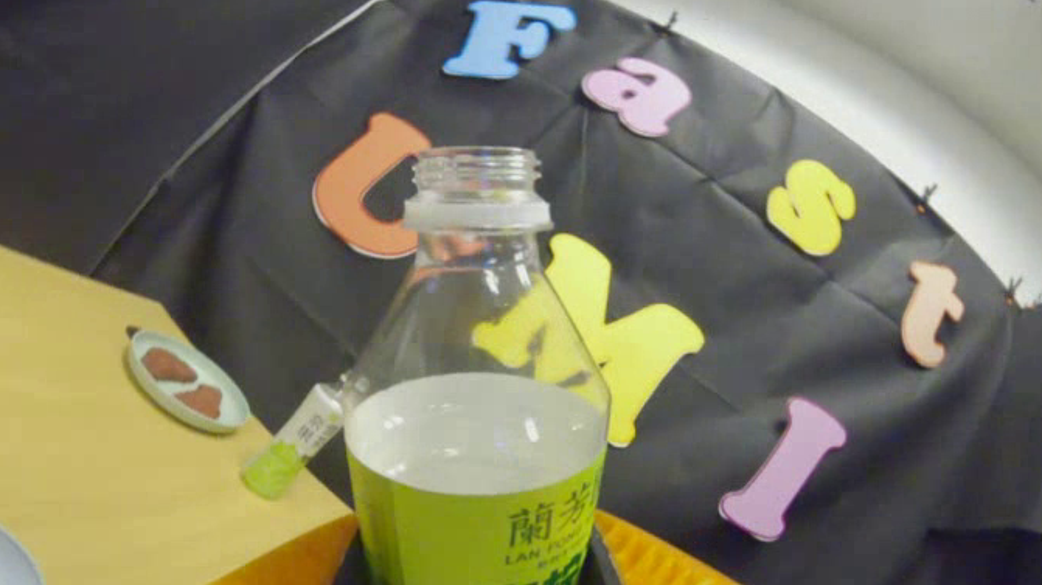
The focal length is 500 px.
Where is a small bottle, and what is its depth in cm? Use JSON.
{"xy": [472, 396], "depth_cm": 9.9}
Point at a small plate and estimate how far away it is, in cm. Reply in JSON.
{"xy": [148, 342], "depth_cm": 63.3}
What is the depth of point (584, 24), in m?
1.022
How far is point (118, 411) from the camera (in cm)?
47.0
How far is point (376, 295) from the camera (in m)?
0.842
